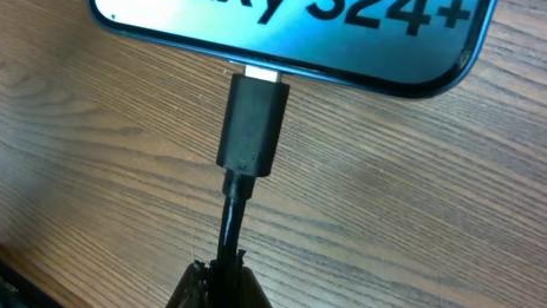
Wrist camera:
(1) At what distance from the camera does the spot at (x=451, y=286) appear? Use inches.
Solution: Close to 10.2 in.
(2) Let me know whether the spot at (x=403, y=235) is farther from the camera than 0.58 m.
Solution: no
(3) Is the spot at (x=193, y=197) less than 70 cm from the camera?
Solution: yes
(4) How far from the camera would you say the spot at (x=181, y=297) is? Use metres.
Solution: Estimated at 0.073 m.
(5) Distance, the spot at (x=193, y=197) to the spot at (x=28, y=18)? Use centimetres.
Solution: About 24.1 cm apart.
